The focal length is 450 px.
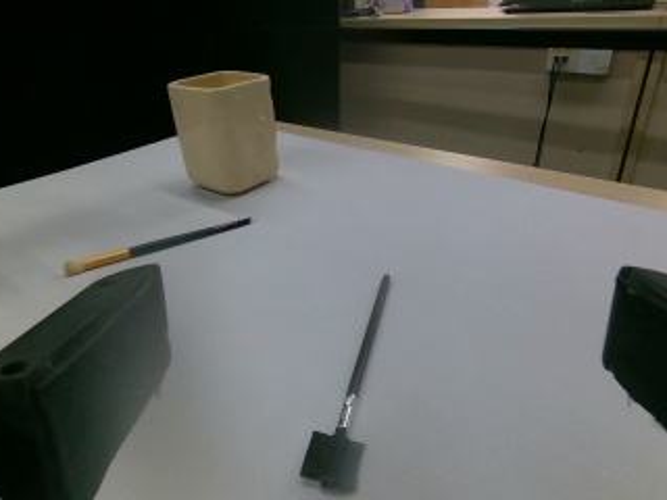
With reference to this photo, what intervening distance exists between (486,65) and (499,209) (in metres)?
1.21

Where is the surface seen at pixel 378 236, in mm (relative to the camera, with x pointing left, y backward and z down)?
(-38, -383, -12)

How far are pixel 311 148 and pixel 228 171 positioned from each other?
0.547 ft

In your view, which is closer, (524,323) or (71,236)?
(524,323)

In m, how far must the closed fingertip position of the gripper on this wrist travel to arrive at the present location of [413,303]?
0.20

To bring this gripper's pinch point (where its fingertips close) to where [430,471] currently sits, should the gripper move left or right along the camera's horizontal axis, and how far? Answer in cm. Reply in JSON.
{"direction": "right", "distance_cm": 3.1}

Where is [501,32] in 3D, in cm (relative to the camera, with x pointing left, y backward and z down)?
(-44.1, -117.1, -57.2)

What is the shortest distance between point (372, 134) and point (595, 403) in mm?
1659

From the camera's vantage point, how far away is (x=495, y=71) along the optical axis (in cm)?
142.4

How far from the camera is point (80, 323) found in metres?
0.07

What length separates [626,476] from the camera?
187mm

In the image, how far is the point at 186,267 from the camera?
1.183ft

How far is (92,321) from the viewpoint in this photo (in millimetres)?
69

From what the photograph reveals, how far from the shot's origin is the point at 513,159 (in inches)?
59.83

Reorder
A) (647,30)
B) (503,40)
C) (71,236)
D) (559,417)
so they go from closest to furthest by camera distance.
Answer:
1. (559,417)
2. (71,236)
3. (647,30)
4. (503,40)

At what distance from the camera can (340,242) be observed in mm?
379

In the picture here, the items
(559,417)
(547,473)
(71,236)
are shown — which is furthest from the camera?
(71,236)

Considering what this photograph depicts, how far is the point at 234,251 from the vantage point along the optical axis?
0.38 meters

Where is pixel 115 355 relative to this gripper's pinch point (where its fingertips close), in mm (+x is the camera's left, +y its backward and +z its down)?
(46, 40, 10)

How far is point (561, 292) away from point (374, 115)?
1549 mm

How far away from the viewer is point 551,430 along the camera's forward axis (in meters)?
0.21

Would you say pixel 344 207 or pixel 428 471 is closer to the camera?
pixel 428 471

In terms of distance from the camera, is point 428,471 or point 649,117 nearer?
point 428,471

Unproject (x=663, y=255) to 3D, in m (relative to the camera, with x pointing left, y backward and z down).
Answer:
(-0.245, -0.327, 0.004)

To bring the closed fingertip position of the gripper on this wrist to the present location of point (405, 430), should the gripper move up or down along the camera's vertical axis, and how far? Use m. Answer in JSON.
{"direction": "down", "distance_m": 0.080}

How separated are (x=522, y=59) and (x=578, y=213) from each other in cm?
117.6

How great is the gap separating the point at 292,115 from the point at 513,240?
1.08m
